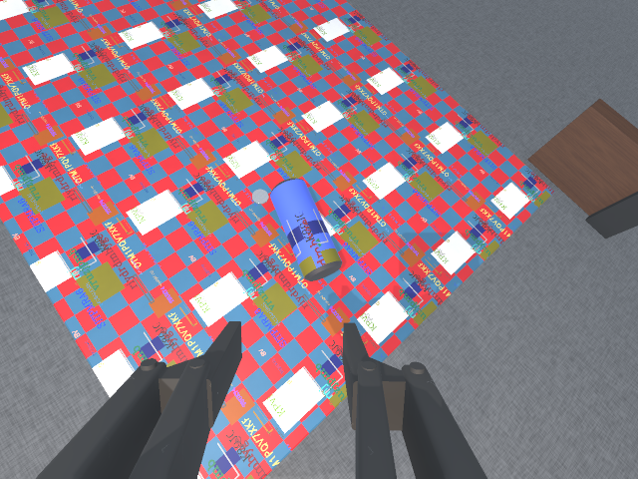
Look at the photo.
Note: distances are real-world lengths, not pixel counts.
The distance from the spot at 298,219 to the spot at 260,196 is 9.2 cm.
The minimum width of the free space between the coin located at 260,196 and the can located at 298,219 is 1.2 cm.
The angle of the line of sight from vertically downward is 24°.
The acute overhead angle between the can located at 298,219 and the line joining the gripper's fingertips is 66°.
